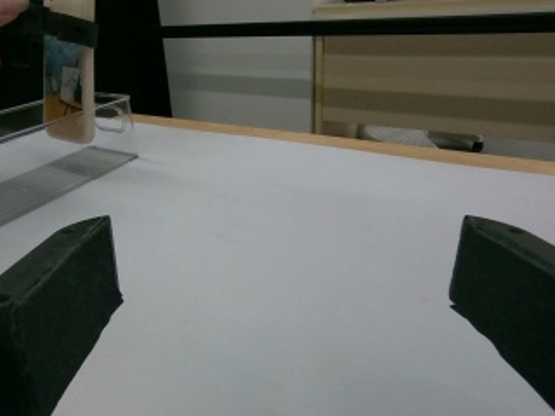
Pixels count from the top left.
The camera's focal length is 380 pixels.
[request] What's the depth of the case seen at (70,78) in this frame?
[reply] 37.1cm
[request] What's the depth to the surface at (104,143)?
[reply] 41.8cm
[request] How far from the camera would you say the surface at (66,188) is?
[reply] 37.1cm
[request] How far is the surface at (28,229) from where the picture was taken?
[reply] 31.0cm
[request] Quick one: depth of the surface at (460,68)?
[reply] 127.7cm
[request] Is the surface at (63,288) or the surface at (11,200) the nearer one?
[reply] The surface at (63,288)
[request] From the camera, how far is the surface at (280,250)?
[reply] 27.7cm
